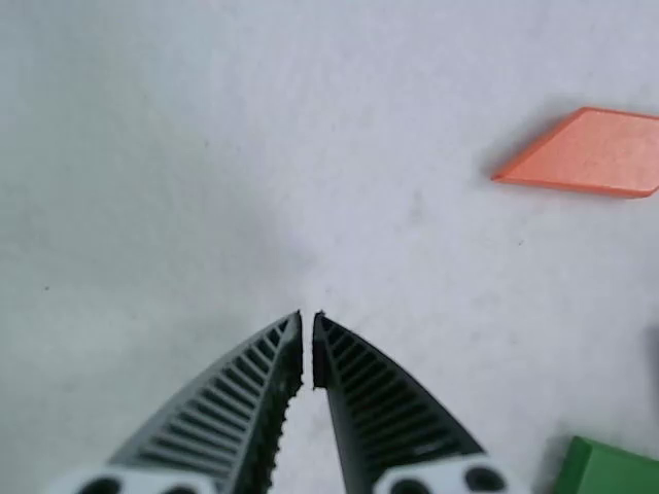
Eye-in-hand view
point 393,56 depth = 14 centimeters
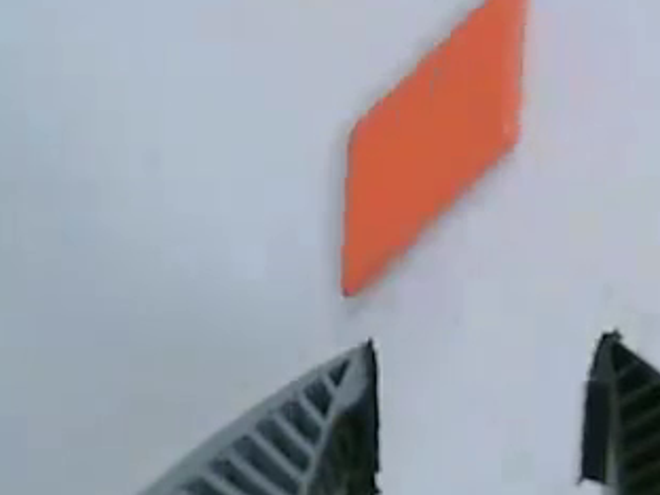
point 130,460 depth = 23 centimeters
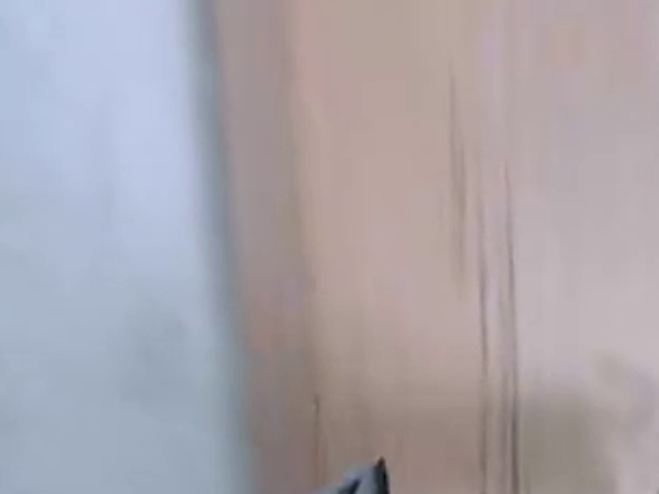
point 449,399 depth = 13 centimeters
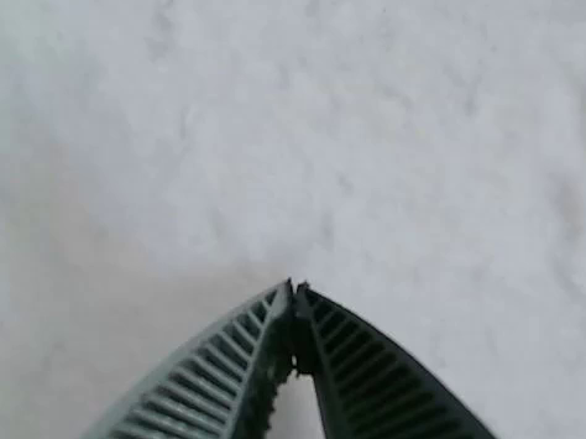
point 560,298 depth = 12 centimeters
